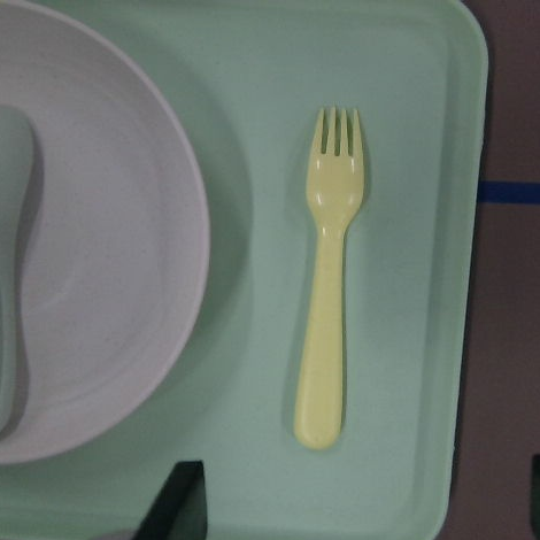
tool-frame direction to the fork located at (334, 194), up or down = Up.
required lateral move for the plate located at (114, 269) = Left.
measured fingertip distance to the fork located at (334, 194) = 5 in.
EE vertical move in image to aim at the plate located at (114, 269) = Up.
